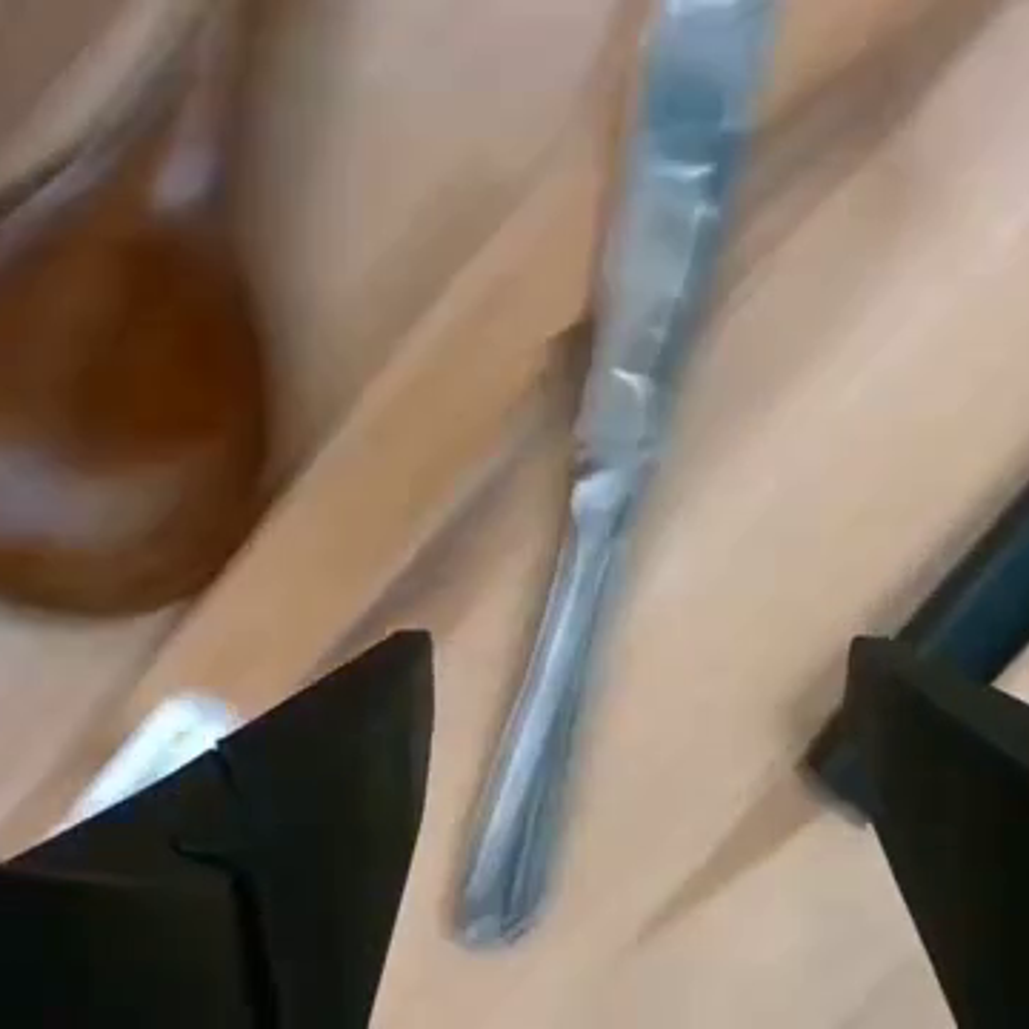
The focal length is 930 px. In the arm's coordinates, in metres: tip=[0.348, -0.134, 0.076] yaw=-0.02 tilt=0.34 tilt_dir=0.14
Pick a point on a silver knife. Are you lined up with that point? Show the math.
Silver knife: pixel (604, 455)
Where the gripper would land: (486, 523)
Error right in the image ≈ 0.023 m
Error up in the image ≈ 0.011 m
Image right, in the arm's axes = (cos(yaw), sin(yaw)) = (cos(-0.02), sin(-0.02)) = (1.000, -0.020)
Image up, in the arm's axes = (-sin(yaw), cos(yaw)) = (0.020, 1.000)
Move = error right × image right + error up × image up = 0.023 × (1.000, -0.020) + 0.011 × (0.020, 1.000) = (0.023, 0.011) m
Target = tip + move = (0.348, -0.134) + (0.023, 0.011) = (0.371, -0.123) m
Distance to move = √(0.023² + 0.011²) = 0.025 m
Lined up (within 0.02 m)? 0.025 ≥ 0.02, so no
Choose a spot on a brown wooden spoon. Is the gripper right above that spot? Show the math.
Brown wooden spoon: pixel (64, 430)
Where the gripper would land: (486, 523)
Error right in the image ≈ -0.066 m
Error up in the image ≈ 0.023 m
Image right, in the arm's axes = (cos(yaw), sin(yaw)) = (cos(-0.02), sin(-0.02)) = (1.000, -0.020)
Image up, in the arm's axes = (-sin(yaw), cos(yaw)) = (0.020, 1.000)
Move = error right × image right + error up × image up = -0.066 × (1.000, -0.020) + 0.023 × (0.020, 1.000) = (-0.066, 0.024) m
Target = tip + move = (0.348, -0.134) + (-0.066, 0.024) = (0.282, -0.110) m
Distance to move = √((-0.066)² + 0.024²) = 0.070 m
Lined up (within 0.02 m)? 0.070 ≥ 0.02, so no
